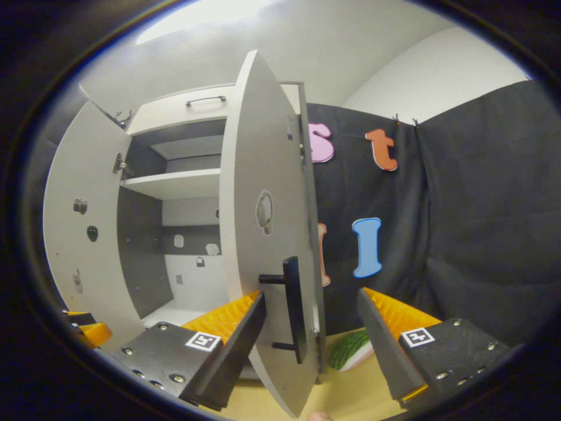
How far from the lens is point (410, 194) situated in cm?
76.2

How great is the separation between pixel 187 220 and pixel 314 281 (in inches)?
19.27

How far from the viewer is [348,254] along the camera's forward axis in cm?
75.0

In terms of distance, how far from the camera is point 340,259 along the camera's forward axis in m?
0.75

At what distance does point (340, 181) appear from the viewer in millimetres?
769

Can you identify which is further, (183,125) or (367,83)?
(367,83)

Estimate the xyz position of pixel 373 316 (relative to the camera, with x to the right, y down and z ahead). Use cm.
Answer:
(5.6, 7.7, 9.0)

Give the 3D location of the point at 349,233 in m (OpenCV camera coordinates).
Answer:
(0.291, 0.112, 0.754)

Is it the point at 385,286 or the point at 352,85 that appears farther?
the point at 352,85

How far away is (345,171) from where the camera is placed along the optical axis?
2.537ft

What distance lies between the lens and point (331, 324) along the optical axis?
0.73 metres

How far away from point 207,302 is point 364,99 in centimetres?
192.3

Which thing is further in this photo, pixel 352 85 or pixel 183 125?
pixel 352 85

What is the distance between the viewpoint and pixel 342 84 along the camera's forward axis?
1298 mm

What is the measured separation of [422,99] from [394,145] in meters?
0.48

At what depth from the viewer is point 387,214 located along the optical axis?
770mm

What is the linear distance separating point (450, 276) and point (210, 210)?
3.574 ft
